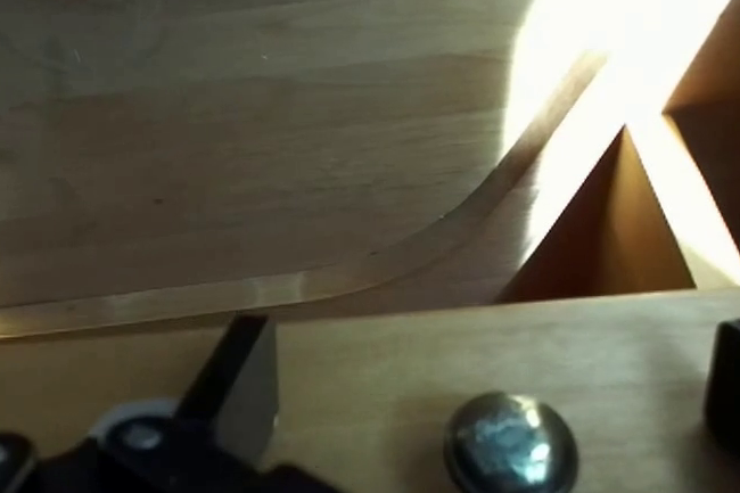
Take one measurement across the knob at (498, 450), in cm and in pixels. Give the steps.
Physical size ≈ 2.1 cm
Endpoints: (443, 449), (577, 452)
Apparent size = √((577 - 443)² + (452 - 449)²) = 134 px
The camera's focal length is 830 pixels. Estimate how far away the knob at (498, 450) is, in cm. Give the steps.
Distance = focal length × physical size / apparent size = 830 × 2.1 / 134 = 13.0 cm
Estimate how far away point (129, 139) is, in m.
0.330
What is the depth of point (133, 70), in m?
0.303
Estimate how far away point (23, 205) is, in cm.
35.4
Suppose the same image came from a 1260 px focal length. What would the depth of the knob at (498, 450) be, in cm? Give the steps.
Distance = focal length × physical size / apparent size = 1260 × 2.1 / 134 = 19.7 cm
